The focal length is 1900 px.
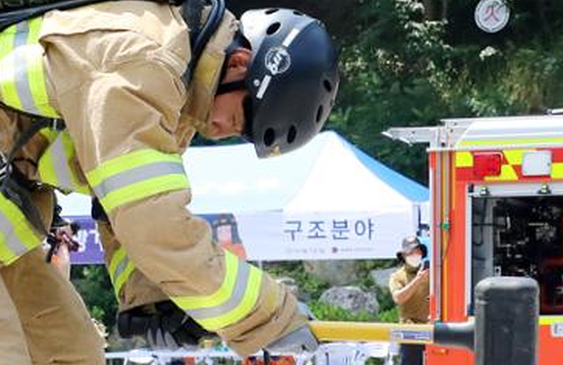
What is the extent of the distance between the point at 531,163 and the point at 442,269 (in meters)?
1.08

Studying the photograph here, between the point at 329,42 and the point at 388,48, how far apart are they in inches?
1088

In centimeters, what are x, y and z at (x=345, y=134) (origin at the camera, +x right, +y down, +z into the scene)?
(103, -78, 3078)

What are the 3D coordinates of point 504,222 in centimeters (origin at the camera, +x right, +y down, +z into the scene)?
(178, 32, 1509)

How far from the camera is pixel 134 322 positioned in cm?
539

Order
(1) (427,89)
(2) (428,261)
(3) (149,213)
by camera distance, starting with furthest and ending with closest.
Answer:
(1) (427,89)
(2) (428,261)
(3) (149,213)

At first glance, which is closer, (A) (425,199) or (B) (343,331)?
(B) (343,331)

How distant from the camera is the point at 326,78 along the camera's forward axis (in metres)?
5.37

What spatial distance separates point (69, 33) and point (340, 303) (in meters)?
22.0

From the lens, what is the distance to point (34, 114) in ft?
16.5

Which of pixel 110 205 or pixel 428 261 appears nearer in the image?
pixel 110 205

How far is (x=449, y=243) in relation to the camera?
49.3 ft

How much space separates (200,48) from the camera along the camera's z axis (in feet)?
16.9

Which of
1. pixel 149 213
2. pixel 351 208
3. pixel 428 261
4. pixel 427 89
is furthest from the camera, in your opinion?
pixel 427 89

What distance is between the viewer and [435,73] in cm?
3173

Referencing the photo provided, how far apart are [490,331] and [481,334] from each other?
0.09ft

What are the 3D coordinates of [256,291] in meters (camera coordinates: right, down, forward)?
(-0.06, 0.28, 4.94)

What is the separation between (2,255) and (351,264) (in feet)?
76.4

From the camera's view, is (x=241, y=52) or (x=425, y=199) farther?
(x=425, y=199)

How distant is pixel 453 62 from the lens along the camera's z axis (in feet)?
105

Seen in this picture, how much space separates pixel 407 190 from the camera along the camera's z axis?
19641mm

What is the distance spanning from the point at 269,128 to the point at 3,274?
0.90 metres

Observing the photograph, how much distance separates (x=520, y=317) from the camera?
17.3 ft
